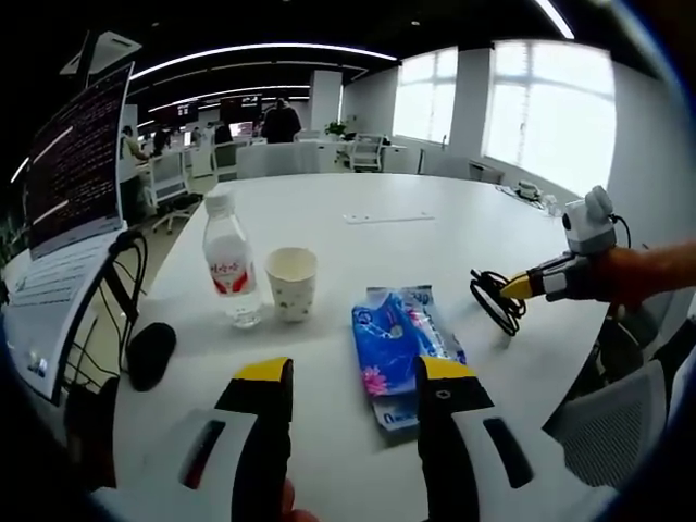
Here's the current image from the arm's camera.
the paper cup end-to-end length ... 9 cm
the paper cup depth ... 30 cm
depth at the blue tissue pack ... 26 cm
